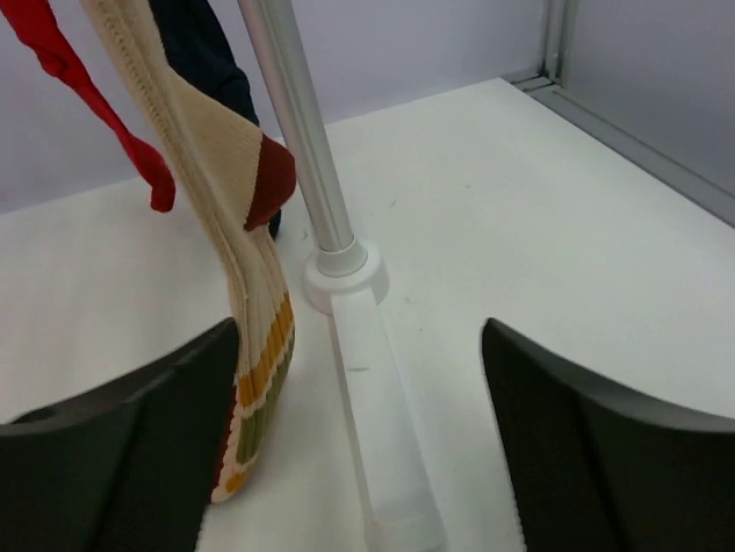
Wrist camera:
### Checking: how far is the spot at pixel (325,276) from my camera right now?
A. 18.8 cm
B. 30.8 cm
B

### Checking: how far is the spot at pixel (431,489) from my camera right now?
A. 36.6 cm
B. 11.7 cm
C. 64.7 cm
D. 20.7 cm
D

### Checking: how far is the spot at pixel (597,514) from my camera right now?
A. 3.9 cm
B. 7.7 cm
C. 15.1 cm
B

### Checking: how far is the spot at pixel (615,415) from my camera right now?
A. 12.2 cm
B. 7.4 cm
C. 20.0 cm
B

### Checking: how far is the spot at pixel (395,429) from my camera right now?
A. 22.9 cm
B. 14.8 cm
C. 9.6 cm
A

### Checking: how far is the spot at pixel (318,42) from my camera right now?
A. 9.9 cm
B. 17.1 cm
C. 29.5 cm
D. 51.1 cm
D

